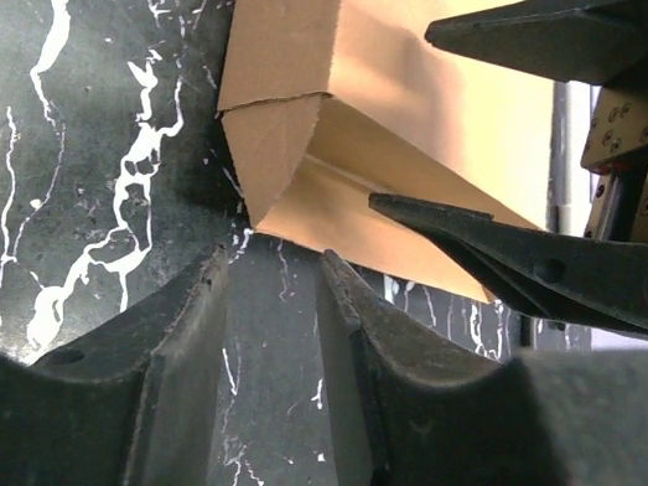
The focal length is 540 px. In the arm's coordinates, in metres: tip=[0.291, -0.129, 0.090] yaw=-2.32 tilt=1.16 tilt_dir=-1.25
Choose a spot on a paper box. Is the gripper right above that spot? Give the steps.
Paper box: pixel (366, 113)
Going straight down, the gripper lands at: (119, 248)
Offset right in the picture ≈ 0.064 m
Offset up in the picture ≈ 0.051 m
Picture right, in the arm's axes = (cos(yaw), sin(yaw)) = (cos(-2.32), sin(-2.32)) = (-0.681, -0.732)
Picture up, in the arm's axes = (-sin(yaw), cos(yaw)) = (0.732, -0.681)
Move = offset right × picture right + offset up × picture up = 0.064 × (-0.681, -0.732) + 0.051 × (0.732, -0.681) = (-0.006, -0.082) m
New position = tip + move = (0.291, -0.129) + (-0.006, -0.082) = (0.285, -0.211) m
Length of the move = √((-0.006)² + (-0.082)²) = 0.082 m
Lined up (within 0.02 m)? 0.082 ≥ 0.02, so no
